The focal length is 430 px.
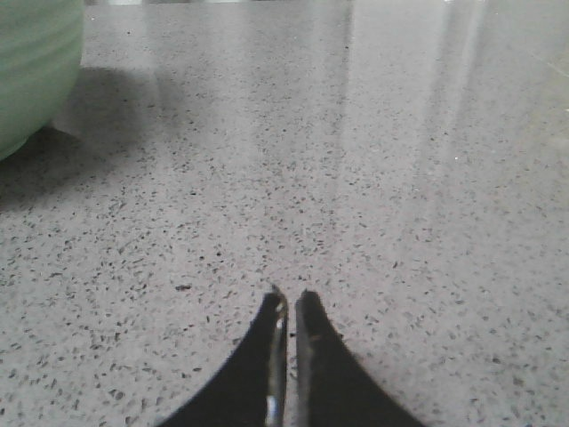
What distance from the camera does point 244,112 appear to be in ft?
0.997

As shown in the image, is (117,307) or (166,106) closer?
(117,307)

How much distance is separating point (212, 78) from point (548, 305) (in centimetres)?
28.3

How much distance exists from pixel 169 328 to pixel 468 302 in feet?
0.372

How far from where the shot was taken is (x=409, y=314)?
0.165 metres

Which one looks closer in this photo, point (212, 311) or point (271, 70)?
point (212, 311)

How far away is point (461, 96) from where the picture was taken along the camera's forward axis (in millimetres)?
324

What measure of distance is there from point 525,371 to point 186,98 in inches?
10.65

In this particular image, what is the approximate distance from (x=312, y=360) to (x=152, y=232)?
0.139 m

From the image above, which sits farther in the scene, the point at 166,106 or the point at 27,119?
the point at 166,106

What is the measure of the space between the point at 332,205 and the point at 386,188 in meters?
0.033

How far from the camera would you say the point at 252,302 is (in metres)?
0.169

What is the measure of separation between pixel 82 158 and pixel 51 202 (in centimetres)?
4.3

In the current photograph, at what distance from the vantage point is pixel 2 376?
144 mm

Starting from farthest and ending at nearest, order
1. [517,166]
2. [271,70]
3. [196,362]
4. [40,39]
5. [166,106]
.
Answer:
[271,70] → [166,106] → [517,166] → [40,39] → [196,362]

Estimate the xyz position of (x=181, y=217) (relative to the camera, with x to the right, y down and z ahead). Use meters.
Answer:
(-0.051, 0.006, 0.211)

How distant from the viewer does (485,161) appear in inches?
9.89

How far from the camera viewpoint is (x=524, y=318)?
0.163m

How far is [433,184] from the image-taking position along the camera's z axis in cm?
23.3

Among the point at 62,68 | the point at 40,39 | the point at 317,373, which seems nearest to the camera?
the point at 317,373

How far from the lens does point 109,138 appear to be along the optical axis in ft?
0.900

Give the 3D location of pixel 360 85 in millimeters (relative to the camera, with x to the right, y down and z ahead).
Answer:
(57, -92, 341)

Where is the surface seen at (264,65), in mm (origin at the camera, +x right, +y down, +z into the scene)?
(-20, -120, 378)
